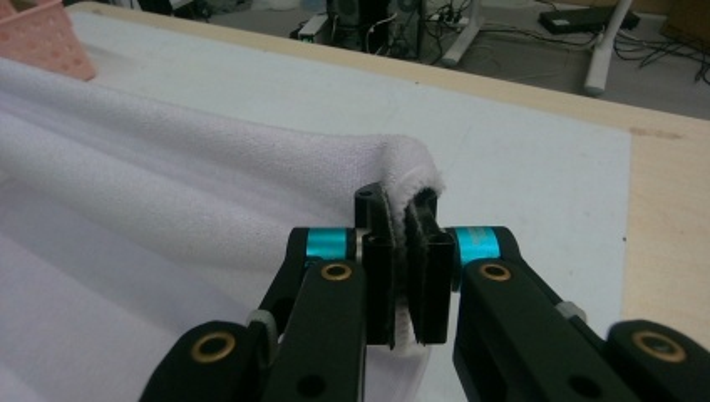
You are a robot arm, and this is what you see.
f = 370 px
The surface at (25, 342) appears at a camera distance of 0.211 metres.
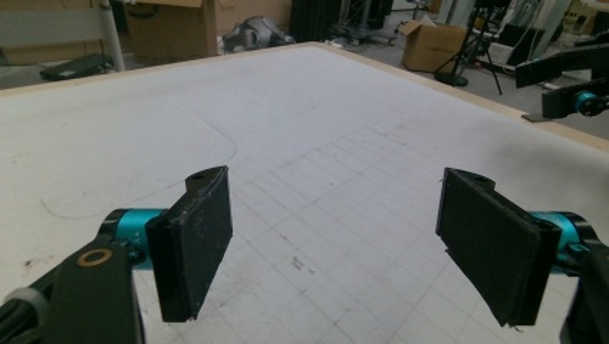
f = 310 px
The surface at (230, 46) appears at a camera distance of 2.432 metres.
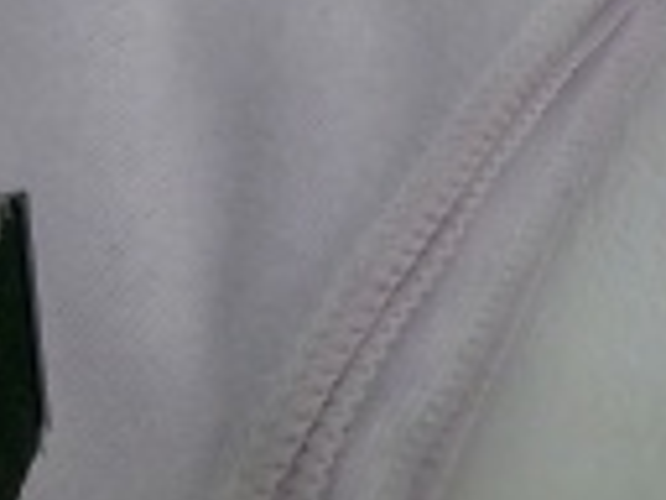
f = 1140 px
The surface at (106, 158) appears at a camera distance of 0.168 metres.
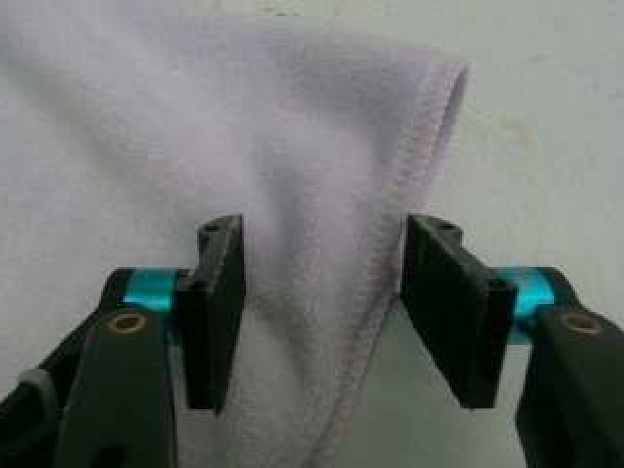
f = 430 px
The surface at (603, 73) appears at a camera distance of 0.146 metres.
